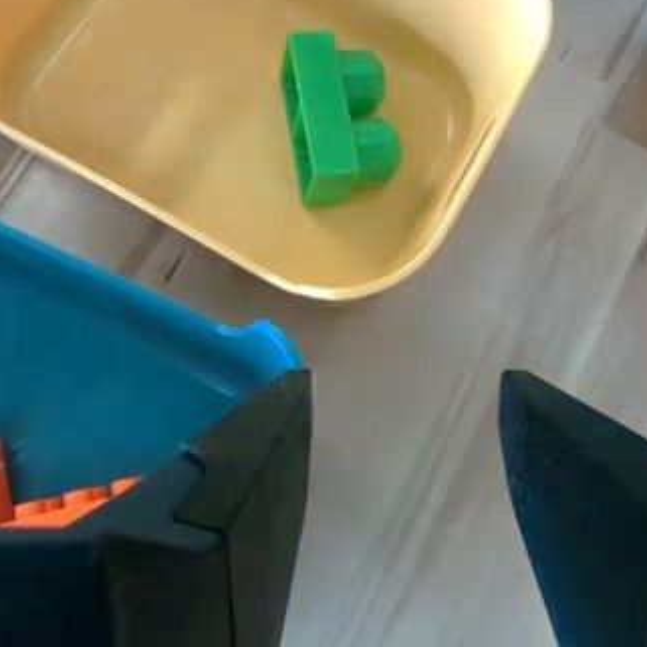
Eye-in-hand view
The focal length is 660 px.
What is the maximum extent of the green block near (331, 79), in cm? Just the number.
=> 7
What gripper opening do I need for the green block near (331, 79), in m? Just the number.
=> 0.04
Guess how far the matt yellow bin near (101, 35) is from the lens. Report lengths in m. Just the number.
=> 0.29
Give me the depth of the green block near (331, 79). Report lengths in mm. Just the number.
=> 259
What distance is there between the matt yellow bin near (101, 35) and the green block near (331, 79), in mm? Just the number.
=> 113
